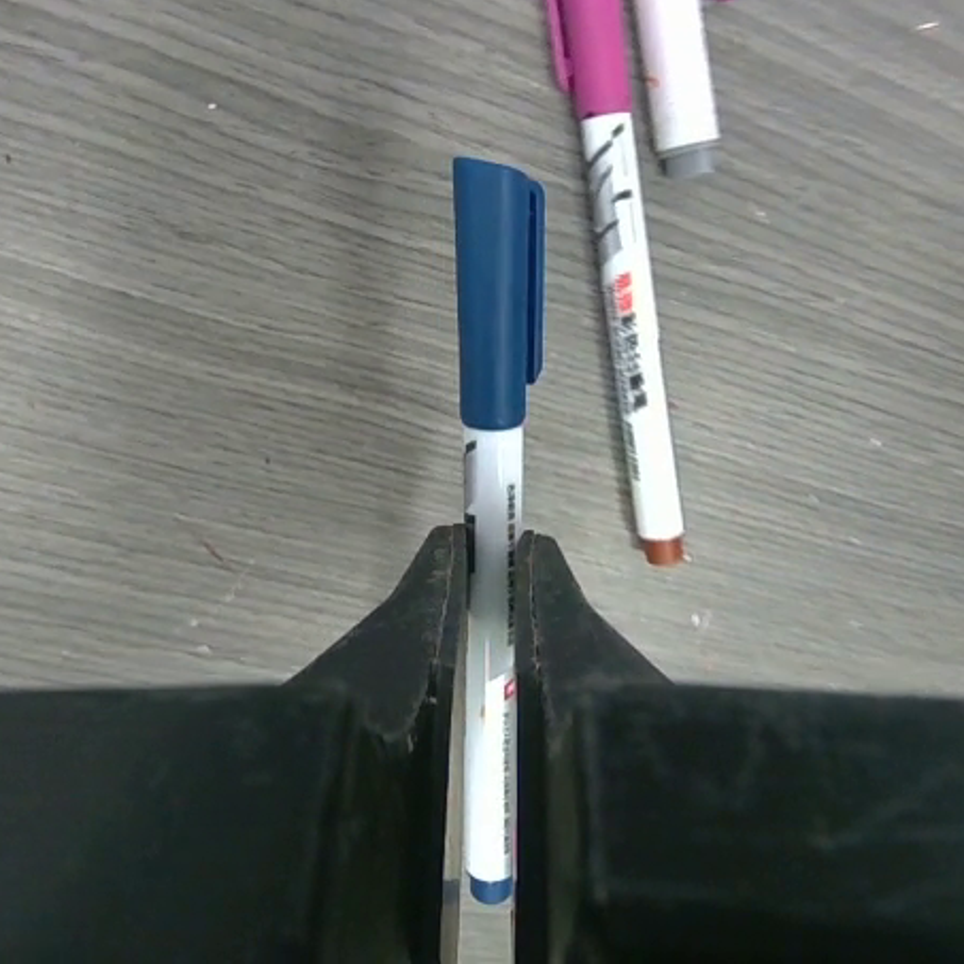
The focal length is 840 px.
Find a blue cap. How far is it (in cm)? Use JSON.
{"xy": [499, 203], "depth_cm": 12.2}
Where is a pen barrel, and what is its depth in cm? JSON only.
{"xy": [607, 135], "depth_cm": 16.9}
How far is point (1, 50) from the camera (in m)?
0.15
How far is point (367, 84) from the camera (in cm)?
16.5
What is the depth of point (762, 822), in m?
0.03
